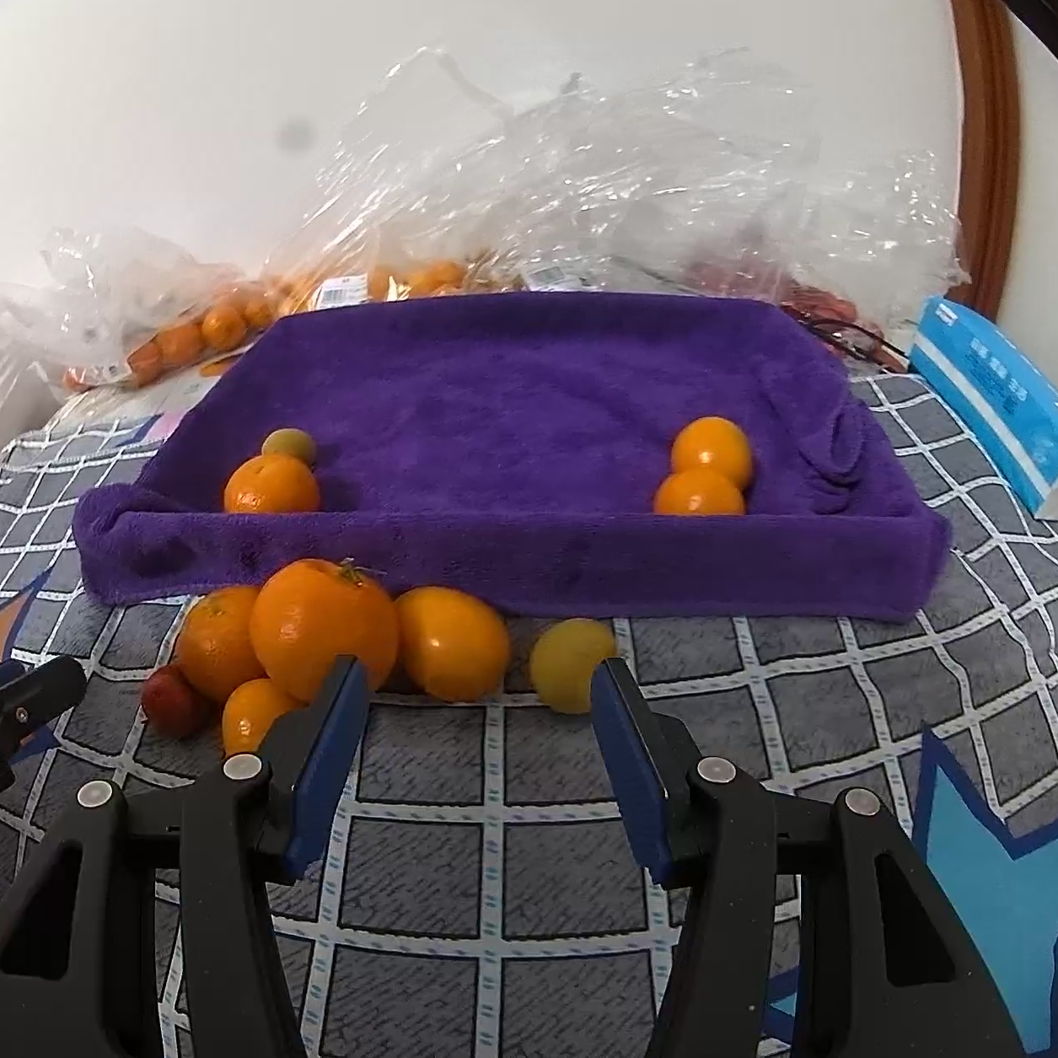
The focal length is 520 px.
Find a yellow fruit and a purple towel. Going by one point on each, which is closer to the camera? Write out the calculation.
Yellow fruit: pixel (570, 648), depth ≈ 14.1 cm
Purple towel: pixel (495, 439), depth ≈ 24.1 cm
Compare the depths: 14.1 < 24.1
Closer: yellow fruit
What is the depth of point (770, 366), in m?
0.246
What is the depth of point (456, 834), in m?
0.124
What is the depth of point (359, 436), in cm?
25.5
